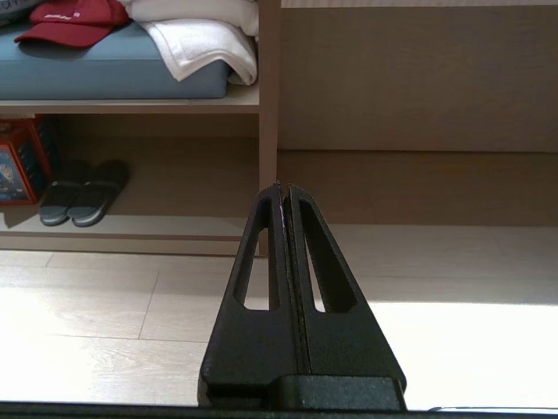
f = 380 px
Ranking the surface at 139,252 and the surface at 390,169 by depth, the farther comes out as the surface at 390,169.
Of the surface at 485,394 and the surface at 555,308, the lower depth value goes to the surface at 485,394.
The surface at 187,95 is at a depth of 740 mm.
